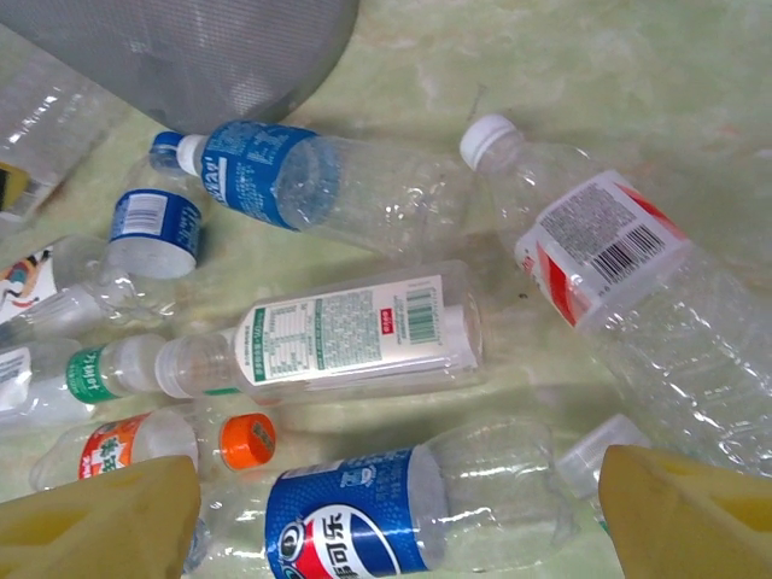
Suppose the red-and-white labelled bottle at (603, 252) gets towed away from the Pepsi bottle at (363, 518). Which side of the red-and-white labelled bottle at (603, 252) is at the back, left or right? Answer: left
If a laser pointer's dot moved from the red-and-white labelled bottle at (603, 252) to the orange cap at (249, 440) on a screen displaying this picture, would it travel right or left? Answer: left
